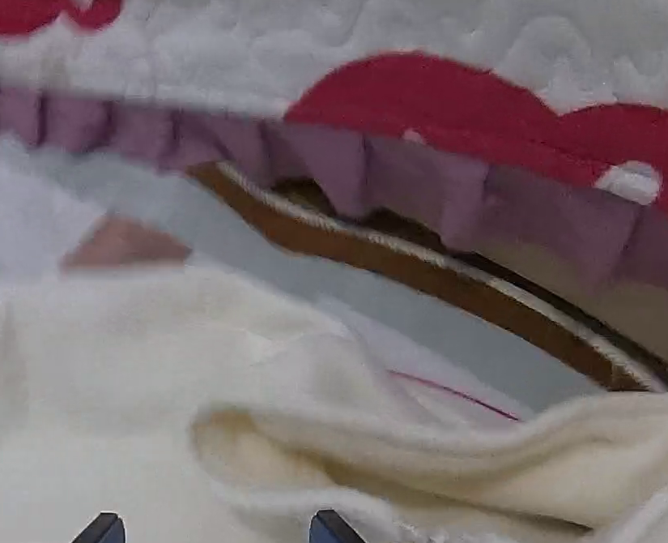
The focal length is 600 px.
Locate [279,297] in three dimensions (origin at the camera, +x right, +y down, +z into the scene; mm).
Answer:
(-24, 12, 268)

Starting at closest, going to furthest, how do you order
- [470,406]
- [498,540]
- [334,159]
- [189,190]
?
[498,540] < [470,406] < [334,159] < [189,190]

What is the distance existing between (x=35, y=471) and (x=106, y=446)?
3.6cm

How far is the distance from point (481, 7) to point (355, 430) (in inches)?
6.13

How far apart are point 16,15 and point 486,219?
1.097ft

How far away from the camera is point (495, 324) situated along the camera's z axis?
26.8cm

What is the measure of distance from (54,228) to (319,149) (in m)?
0.170

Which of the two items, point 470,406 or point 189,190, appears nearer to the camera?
point 470,406

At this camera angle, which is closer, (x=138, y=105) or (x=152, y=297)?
(x=152, y=297)

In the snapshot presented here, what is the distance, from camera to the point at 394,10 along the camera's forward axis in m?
0.223

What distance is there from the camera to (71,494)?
0.218 m

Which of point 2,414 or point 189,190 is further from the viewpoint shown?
point 189,190

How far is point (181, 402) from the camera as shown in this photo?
241 millimetres

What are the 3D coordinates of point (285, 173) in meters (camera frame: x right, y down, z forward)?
(-0.025, -0.054, 0.326)

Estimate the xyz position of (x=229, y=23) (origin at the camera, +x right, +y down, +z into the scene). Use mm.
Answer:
(-46, -124, 276)

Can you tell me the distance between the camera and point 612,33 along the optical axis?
0.176 meters

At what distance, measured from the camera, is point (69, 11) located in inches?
13.07

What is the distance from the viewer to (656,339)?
0.249 meters

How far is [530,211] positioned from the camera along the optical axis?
9.63 inches

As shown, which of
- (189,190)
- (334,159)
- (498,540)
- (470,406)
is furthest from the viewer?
(189,190)

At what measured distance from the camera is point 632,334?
25.6 cm

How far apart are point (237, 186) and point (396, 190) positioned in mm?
98

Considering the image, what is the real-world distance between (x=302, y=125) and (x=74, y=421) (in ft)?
0.578
